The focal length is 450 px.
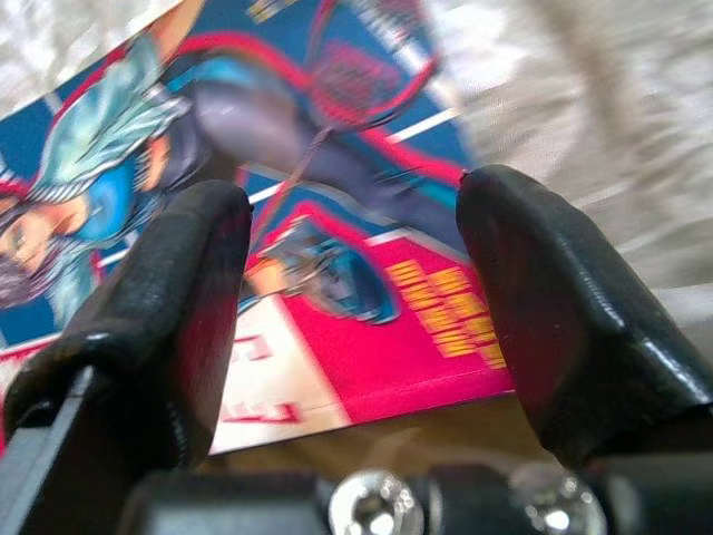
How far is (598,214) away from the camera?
11.1 cm

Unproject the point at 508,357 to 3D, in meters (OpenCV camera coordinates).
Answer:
(0.032, 0.019, 0.090)

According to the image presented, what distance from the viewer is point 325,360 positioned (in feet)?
0.392

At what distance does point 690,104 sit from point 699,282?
4.4 cm

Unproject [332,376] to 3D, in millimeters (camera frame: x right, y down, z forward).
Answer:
(-5, 30, 118)

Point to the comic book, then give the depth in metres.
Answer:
(335,256), 0.122 metres

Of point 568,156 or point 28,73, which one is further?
point 28,73

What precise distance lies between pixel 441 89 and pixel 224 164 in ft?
0.226

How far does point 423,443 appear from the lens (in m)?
0.120

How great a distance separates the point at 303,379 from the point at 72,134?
13.1cm

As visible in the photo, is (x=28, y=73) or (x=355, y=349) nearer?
(x=355, y=349)

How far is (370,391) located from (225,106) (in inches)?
3.90

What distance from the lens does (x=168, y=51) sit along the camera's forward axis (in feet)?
0.498

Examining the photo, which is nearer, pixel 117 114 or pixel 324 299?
pixel 324 299

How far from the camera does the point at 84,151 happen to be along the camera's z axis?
0.164 metres

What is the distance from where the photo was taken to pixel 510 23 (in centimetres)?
12.6

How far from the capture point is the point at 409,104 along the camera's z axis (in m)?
0.120

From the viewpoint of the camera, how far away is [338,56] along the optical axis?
0.128 meters
